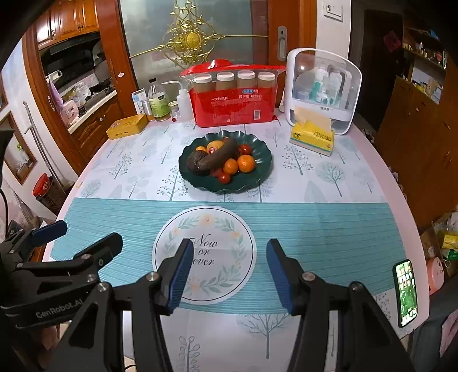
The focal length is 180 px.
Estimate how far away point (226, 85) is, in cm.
45.6
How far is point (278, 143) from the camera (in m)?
0.50
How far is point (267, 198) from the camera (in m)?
0.38
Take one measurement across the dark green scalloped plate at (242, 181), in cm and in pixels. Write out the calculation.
Physical size ≈ 23.9 cm
Edge pixels: (178, 164), (271, 158)
Size in pixels = √((271 − 178)² + (164 − 158)²) = 93 px
